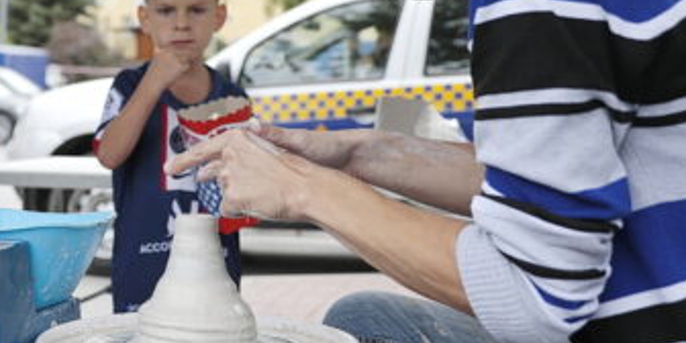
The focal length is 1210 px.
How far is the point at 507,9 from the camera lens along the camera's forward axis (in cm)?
144

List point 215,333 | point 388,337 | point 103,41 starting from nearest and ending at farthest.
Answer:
point 215,333
point 388,337
point 103,41

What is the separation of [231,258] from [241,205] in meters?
1.56

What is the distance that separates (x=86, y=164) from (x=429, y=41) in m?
2.17

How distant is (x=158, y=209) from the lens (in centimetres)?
334

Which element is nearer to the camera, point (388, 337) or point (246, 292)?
point (388, 337)

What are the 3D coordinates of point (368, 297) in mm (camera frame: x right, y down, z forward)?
(43, 224, 2206)

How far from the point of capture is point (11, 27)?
173 ft

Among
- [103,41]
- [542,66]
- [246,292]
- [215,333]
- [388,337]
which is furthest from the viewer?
[103,41]

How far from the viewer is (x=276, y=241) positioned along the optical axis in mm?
9249

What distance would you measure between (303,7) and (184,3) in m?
4.32

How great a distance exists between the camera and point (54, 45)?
146 feet

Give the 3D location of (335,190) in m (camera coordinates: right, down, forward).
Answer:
(-0.01, 0.03, 1.67)

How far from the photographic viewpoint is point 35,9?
52.5 meters

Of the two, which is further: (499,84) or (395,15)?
(395,15)

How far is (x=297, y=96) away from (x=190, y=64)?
13.3 ft

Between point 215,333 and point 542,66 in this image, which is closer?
point 542,66

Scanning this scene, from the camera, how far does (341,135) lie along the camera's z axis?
2.22 metres

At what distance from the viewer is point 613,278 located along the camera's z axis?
1532 millimetres

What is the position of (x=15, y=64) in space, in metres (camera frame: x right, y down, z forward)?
(-8.64, -2.81, 31.14)

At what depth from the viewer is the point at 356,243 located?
1.64 meters

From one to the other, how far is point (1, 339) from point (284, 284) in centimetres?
516

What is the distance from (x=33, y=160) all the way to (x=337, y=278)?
2.10 metres
